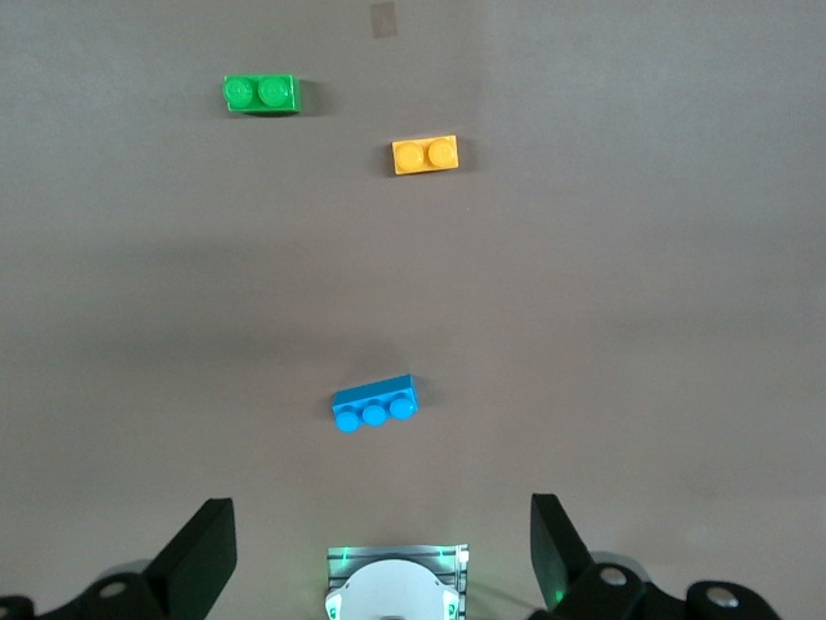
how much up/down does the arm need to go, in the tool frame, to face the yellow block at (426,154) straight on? 19.1 centimetres up
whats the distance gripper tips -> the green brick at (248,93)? 41.5 centimetres
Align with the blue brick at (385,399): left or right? left
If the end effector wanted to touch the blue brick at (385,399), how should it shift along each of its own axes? 2.7 centimetres left; 7.0 centimetres down; 40.7 centimetres forward
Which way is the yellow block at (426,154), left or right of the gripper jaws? right
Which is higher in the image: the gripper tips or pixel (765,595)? the gripper tips
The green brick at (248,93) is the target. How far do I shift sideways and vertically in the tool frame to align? 14.3 centimetres left; 23.8 centimetres up
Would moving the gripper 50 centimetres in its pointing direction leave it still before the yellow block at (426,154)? no
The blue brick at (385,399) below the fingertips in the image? no
